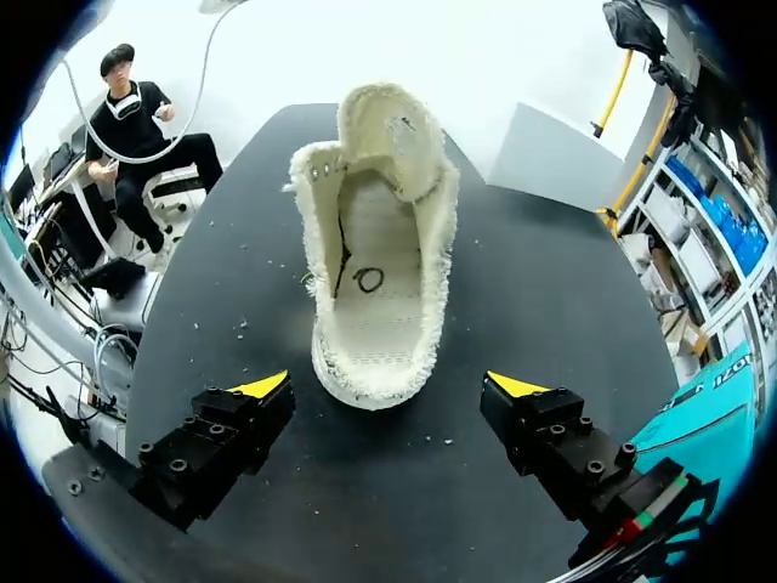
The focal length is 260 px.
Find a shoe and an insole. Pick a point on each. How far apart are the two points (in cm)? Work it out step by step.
Shoe: pixel (359, 267), depth: about 19.9 cm
Insole: pixel (379, 321), depth: about 17.3 cm
Offset in the image plane: about 4.2 cm
Depth offset = 19.9 - 17.3 = 2.6 cm
Total distance = sqrt(offset in the image plane^2 + depth offset^2) = sqrt(4.2^2 + 2.6^2) = 4.9 cm
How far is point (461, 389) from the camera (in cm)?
16.3
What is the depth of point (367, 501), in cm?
11.3
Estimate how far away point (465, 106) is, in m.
0.367
